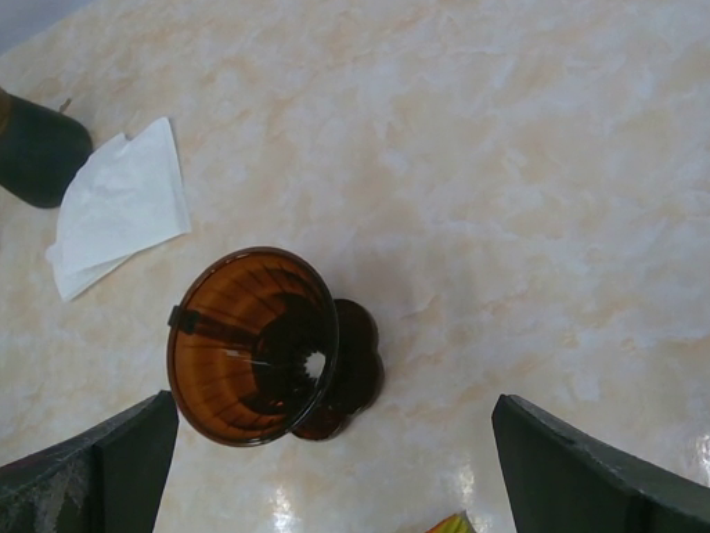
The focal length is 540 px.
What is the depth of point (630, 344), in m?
0.282
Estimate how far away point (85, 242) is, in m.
0.460
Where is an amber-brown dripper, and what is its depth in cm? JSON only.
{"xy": [273, 359], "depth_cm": 35.5}
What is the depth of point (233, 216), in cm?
41.2
